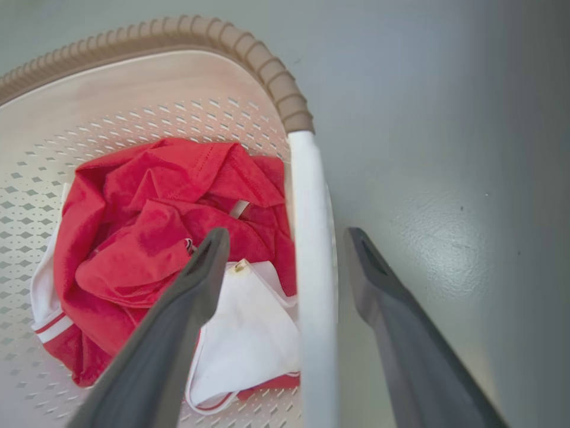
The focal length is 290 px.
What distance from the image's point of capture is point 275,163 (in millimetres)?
216

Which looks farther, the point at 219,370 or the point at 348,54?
the point at 348,54

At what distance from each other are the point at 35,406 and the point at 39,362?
0.033 meters

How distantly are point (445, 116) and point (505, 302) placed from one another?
0.465ft

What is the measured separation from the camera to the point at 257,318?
0.592 feet

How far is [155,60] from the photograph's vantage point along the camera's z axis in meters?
0.139

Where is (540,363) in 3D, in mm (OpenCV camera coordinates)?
(171, 100, 193)

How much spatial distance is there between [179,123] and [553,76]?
26.3 cm

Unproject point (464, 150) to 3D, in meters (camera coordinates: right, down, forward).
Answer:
(0.134, -0.047, 0.220)

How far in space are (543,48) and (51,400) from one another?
464 millimetres

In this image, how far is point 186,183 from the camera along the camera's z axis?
0.197 m

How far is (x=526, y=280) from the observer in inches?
7.90

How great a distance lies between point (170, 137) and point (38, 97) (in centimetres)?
7.7

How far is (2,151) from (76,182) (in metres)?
0.054

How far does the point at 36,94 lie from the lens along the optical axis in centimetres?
15.5

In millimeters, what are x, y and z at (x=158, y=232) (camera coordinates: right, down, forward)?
(-78, 12, 175)

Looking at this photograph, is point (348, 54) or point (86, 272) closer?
point (86, 272)

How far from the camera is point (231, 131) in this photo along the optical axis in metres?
0.194

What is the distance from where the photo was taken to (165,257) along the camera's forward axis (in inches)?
6.87

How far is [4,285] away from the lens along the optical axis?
22.2 centimetres
